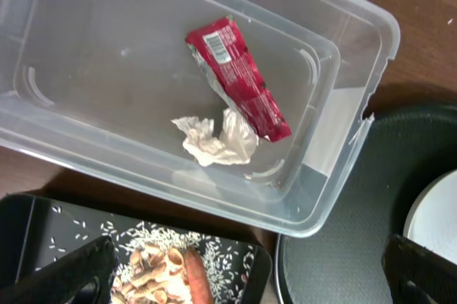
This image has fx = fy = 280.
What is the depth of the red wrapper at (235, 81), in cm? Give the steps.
Physical span ≈ 12.7 cm
Edges: (207, 25), (265, 139)
Span in pixels = √((265 - 207)² + (139 - 25)²) = 128 px
Depth = focal length · physical span / span in pixels = 280 · 12.7 / 128 = 27.8 cm
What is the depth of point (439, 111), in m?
0.32
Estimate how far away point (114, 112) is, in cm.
28.5
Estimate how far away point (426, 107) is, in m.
0.32
